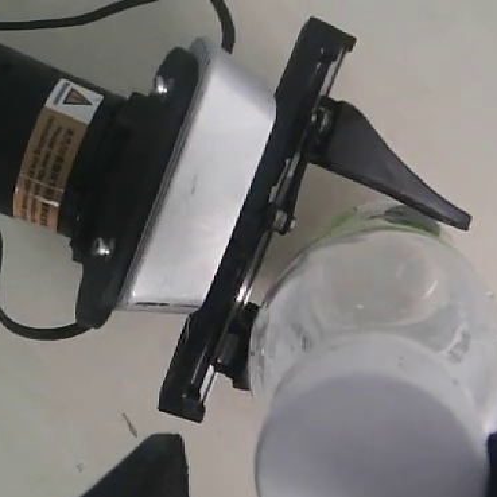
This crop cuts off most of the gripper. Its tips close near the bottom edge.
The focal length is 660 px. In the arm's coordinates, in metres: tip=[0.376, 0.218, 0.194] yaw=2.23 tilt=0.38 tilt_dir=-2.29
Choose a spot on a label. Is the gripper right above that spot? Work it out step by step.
Label: at (72, 104)
Where the gripper would land: (337, 484)
Error right in the picture ~ -0.101 m
Error up in the picture ~ 0.101 m
Picture right, in the arm's axes = (cos(yaw), sin(yaw)) = (cos(2.23), sin(2.23)) = (-0.612, 0.790)
Picture up, in the arm's axes = (-sin(yaw), cos(yaw)) = (-0.790, -0.612)
Move = error right * picture right + error up * picture up = -0.101 * (-0.612, 0.790) + 0.101 * (-0.790, -0.612) = (-0.018, -0.142) m
Goal = tip + move = (0.376, 0.218) + (-0.018, -0.142) = (0.358, 0.076) m
Distance to move = sqrt((-0.018)**2 + (-0.142)**2) = 0.143 m
Lined up (within 0.02 m)? 0.143 >= 0.02, so no
